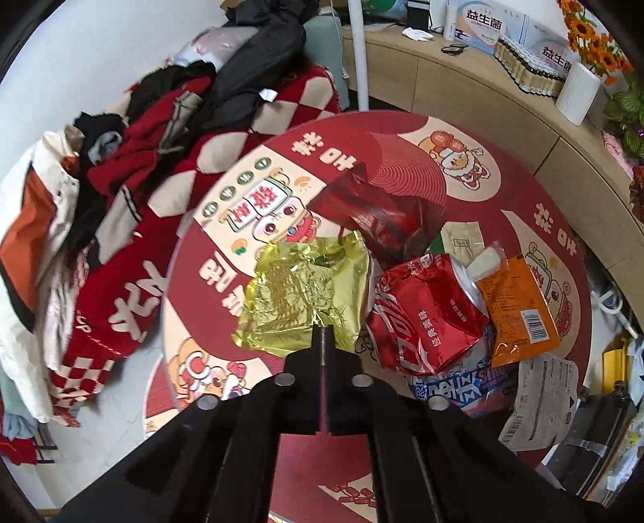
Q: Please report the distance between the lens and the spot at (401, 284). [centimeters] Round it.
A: 20 cm
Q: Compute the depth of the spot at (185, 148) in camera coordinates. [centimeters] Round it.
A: 54 cm
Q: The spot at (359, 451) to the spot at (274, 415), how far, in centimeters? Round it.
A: 19 cm
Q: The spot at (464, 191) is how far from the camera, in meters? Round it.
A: 0.27 m
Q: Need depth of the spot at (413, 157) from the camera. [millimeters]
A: 295 mm
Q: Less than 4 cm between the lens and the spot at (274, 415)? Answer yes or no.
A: no
